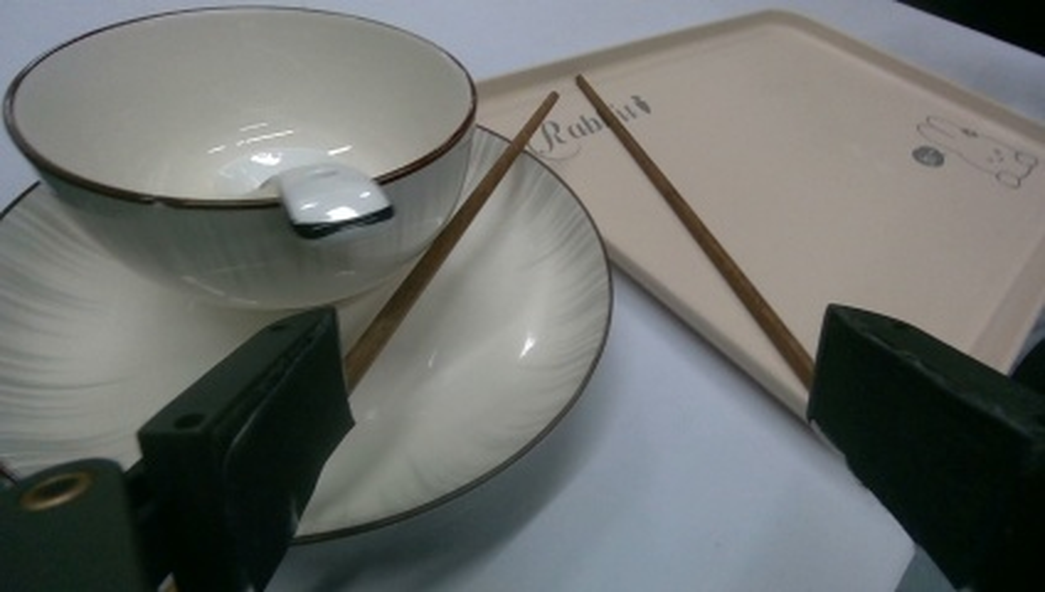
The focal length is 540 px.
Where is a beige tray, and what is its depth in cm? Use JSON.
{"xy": [858, 173], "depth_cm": 31.3}
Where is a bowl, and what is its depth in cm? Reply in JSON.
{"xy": [191, 107], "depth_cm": 17.4}
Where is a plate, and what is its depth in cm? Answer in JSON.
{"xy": [469, 388], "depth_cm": 17.1}
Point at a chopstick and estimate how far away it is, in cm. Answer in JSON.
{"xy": [797, 356], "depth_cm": 20.4}
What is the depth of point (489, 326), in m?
0.188
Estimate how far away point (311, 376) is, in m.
0.079
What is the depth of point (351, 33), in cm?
18.8
